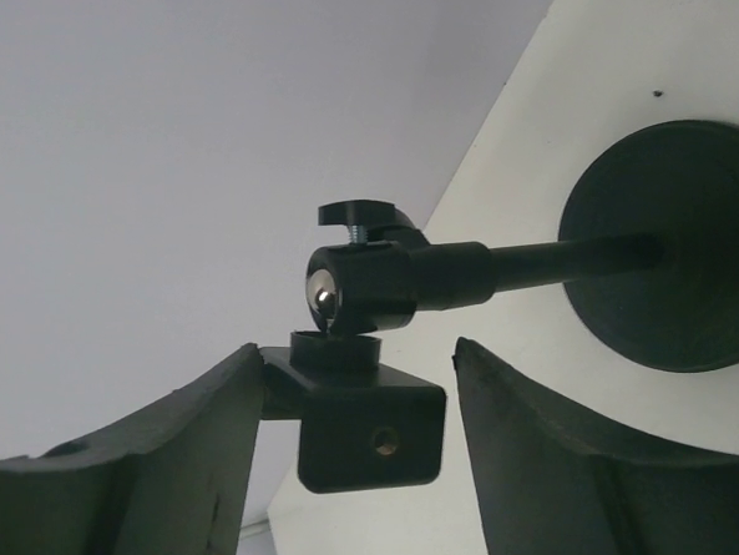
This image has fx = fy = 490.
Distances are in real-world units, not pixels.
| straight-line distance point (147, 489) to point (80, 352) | 378 millimeters |
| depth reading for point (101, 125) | 248 millimeters |
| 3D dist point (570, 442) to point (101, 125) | 264 millimeters |
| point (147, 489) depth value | 65 millimeters |
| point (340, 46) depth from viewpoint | 261 millimeters |
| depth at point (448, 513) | 406 millimeters |
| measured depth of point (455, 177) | 371 millimeters |
